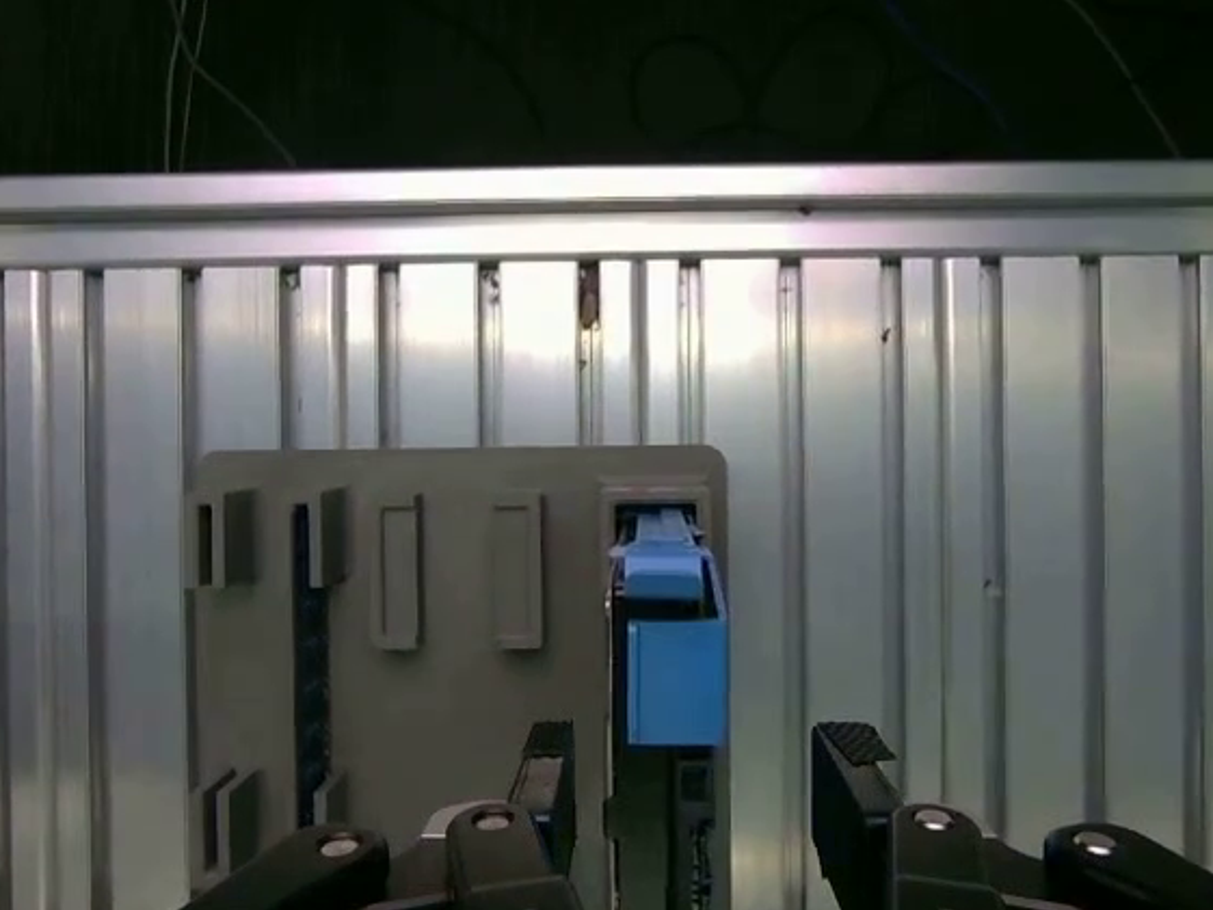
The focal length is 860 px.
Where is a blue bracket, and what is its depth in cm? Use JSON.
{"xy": [675, 658], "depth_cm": 17.9}
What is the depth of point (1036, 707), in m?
0.338
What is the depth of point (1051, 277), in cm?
33.9
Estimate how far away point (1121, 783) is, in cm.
33.7
